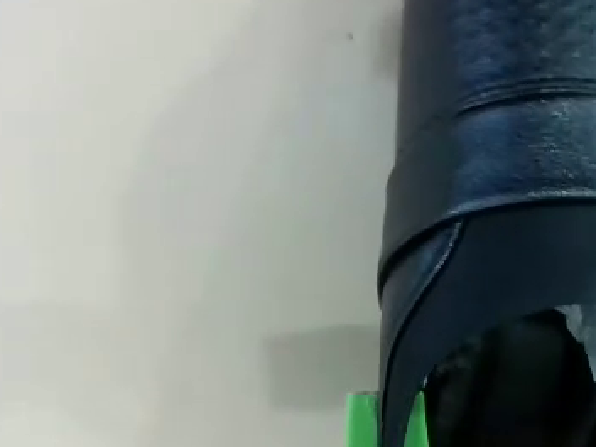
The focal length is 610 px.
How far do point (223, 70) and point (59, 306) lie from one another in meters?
0.103

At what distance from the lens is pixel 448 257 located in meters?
0.102

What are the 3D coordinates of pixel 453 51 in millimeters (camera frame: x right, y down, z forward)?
(30, -34, 114)

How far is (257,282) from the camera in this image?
20.1 cm

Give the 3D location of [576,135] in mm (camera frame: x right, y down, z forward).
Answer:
(46, -15, 95)

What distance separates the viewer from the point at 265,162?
0.192 meters

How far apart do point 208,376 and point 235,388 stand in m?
0.010

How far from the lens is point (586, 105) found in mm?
96

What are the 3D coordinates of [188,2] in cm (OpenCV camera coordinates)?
(-3.6, -7.0, 18.5)

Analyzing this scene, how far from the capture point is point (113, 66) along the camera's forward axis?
7.57 inches

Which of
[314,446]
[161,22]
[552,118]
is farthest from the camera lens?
[314,446]

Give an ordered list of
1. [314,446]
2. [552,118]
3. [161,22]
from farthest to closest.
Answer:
[314,446] → [161,22] → [552,118]

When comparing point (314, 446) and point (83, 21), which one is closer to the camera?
point (83, 21)

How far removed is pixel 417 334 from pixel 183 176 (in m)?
0.115

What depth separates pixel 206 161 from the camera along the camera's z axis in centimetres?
19.5

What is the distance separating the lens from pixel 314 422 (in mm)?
209

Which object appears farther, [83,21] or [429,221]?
[83,21]

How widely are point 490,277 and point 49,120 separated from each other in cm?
16.2

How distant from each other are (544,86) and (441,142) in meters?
0.022

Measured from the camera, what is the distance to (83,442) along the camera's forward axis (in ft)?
0.738

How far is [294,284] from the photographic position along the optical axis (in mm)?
199

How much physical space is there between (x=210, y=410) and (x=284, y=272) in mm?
60
